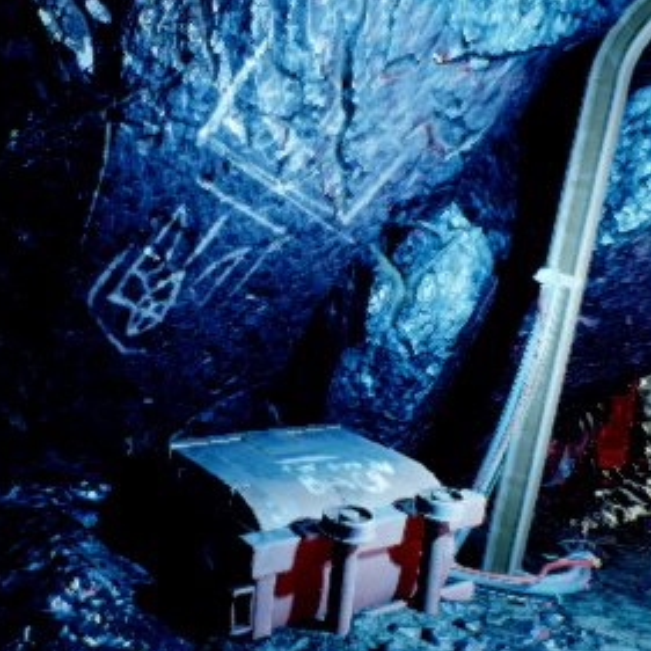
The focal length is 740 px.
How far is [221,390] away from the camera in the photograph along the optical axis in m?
5.18

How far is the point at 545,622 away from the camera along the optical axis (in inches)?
168

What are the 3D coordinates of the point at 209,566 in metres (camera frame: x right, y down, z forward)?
(-0.66, 1.33, 3.98)

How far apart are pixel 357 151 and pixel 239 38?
1.08 meters

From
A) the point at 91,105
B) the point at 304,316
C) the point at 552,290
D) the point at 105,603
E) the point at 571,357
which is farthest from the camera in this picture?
the point at 571,357

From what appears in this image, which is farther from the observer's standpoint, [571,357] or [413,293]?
[571,357]

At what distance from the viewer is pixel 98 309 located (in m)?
4.24

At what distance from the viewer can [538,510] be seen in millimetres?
7023

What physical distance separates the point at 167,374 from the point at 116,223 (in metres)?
1.24

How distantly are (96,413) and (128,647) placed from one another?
1.87 m

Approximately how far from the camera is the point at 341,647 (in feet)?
11.6

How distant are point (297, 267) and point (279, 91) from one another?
120cm

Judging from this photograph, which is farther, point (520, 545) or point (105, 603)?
point (520, 545)

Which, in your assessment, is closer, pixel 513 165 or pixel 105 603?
pixel 105 603

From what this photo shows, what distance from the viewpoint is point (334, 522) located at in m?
3.54

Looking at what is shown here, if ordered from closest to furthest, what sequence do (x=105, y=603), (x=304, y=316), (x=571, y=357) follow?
(x=105, y=603), (x=304, y=316), (x=571, y=357)

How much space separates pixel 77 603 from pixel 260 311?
7.43 ft

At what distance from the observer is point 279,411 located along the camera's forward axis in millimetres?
5423

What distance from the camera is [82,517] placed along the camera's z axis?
4.05m

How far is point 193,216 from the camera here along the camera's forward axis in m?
4.18

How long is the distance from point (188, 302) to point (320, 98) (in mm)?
1431

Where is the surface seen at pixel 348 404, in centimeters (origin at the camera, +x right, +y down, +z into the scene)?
(13, 55, 516)

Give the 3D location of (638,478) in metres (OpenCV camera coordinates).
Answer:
(3.60, 1.82, 9.24)
